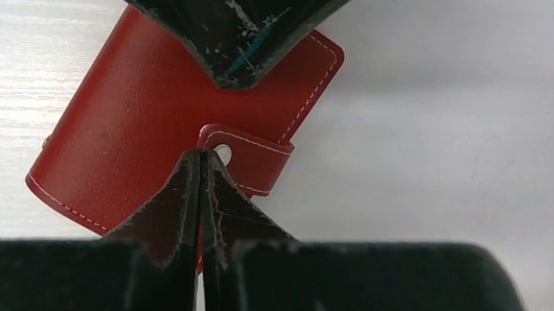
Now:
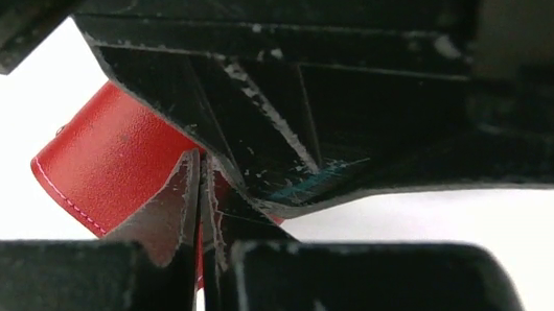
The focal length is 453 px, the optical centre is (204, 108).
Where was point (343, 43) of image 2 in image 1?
moved
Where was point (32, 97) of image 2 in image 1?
out of view
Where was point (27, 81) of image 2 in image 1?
out of view
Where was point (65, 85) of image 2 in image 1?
out of view
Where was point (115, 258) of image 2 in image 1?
on the gripper
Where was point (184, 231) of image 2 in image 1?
on the gripper
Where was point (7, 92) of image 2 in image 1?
out of view
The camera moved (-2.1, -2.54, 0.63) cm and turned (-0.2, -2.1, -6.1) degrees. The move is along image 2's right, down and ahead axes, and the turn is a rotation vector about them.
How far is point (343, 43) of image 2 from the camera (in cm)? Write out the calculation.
Same point in image 1: it moved, so can't triangulate
Estimated depth ≈ 4.3 cm
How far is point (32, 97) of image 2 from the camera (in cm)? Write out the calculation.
Same point in image 1: out of view, so can't triangulate
Estimated depth ≈ 16.6 cm
